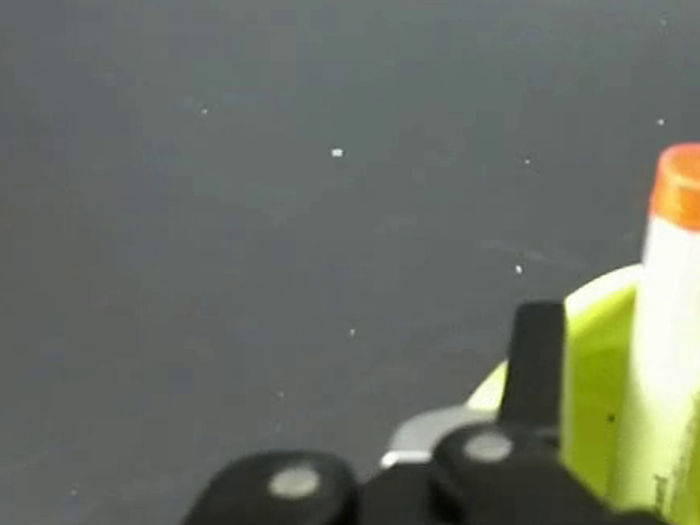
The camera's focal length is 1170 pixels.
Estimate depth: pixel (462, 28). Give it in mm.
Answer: ~353 millimeters.
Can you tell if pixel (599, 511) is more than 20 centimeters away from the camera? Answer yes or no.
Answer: No.
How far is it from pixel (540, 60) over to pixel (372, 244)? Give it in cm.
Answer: ~8.1 centimeters.
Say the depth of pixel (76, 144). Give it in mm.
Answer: ~324 millimeters.
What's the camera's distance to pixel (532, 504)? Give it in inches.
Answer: ~4.4 inches.
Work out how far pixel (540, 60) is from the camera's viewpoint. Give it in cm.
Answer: ~35.4 centimeters.
